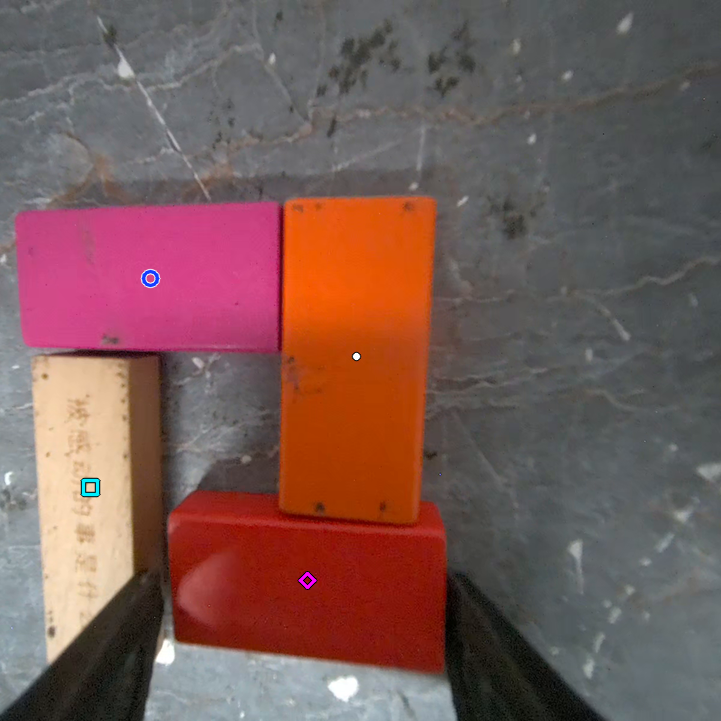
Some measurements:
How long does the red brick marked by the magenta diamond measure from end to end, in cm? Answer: 6.0 centimeters.
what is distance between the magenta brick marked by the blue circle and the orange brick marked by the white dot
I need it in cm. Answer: 4.6 centimeters.
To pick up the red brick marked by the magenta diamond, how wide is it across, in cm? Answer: 2.9 centimeters.
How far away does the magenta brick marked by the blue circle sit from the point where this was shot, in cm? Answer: 8.5 centimeters.
